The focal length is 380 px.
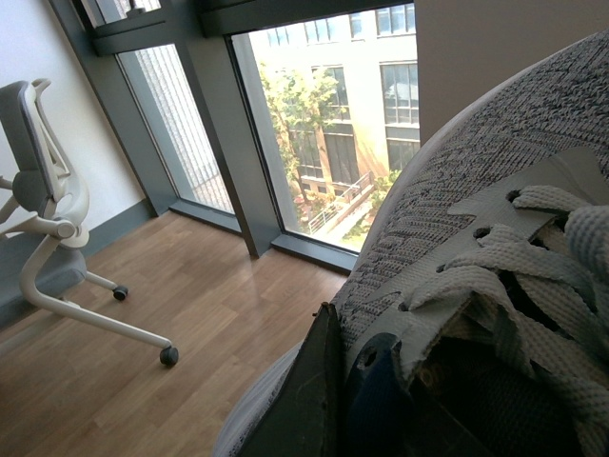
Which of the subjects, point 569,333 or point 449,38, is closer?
point 569,333

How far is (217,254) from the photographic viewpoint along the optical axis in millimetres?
1626

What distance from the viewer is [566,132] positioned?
100 millimetres

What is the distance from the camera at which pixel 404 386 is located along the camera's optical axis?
6.5cm

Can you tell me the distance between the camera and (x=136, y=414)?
40.49 inches

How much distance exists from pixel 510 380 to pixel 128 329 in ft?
3.918

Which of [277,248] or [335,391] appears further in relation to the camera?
[277,248]

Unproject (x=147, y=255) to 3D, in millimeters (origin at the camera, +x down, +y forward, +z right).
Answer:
(99, 1733, -715)

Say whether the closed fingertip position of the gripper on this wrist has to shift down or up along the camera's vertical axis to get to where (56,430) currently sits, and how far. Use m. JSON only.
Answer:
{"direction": "down", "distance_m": 0.520}

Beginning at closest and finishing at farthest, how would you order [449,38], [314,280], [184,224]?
[449,38] < [314,280] < [184,224]

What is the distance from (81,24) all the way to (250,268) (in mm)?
1190

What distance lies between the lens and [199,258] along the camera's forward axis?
1.625 m

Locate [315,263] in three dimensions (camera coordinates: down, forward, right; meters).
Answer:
(0.110, 1.434, 0.042)

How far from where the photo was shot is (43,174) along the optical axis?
93.2 cm

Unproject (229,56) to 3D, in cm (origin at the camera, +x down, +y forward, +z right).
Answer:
(-56.9, 121.3, -23.9)

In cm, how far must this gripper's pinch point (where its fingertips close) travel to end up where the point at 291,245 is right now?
142.9

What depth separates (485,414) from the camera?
0.256 feet

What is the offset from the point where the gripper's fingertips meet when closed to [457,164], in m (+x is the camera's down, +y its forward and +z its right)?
(-0.042, 0.010, 0.036)

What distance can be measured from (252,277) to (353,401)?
139.3cm

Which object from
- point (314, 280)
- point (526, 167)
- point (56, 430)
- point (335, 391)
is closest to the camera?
point (335, 391)

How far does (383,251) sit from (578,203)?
0.147ft

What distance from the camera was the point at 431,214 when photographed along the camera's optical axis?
10.2 centimetres

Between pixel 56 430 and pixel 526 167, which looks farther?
pixel 56 430

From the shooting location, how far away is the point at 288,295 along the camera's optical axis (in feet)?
4.297

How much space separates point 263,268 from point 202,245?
39.4 cm

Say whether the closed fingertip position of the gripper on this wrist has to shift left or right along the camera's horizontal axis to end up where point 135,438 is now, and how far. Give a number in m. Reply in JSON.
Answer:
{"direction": "left", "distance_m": 0.444}
